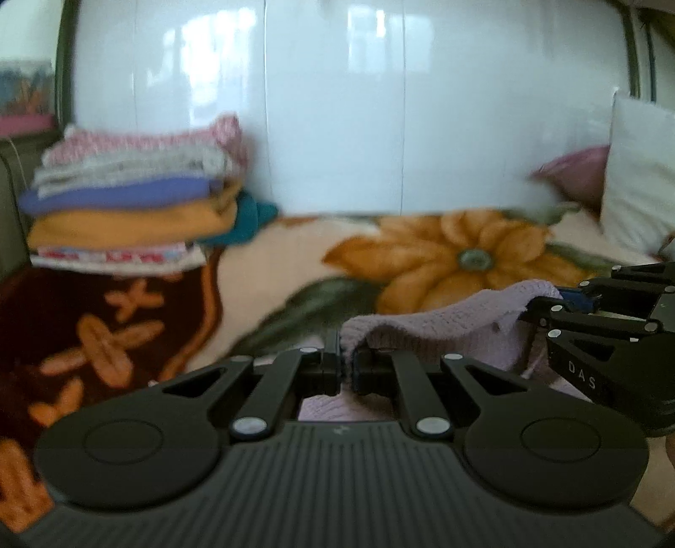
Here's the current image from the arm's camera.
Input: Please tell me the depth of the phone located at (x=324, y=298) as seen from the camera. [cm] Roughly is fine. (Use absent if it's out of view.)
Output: absent
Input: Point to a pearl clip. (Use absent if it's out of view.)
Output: absent
Input: What's the depth of pixel (x=290, y=425) in this frame? [cm] Roughly is fine.
Output: 6 cm.
Input: Point to any blanket. (Use absent if it's out of view.)
Output: (x=270, y=269)
Input: How far does pixel (x=463, y=439) lie from the point of view of this shot? [cm] Roughly is fine.
Output: 5 cm.
Input: What is the distance between the camera and the shiny white wall located at (x=337, y=125)? [cm] Roughly is fine. (Use absent if it's out of view.)
Output: 69 cm.
Input: Depth reading at the pink pillow? [cm] Roughly is fine. (Use absent if it's out of view.)
Output: 66 cm.
Input: Give me the depth of the big orange flower located at (x=460, y=257). [cm] Roughly is fine. (Use absent if it's out of view.)
Output: 53 cm.
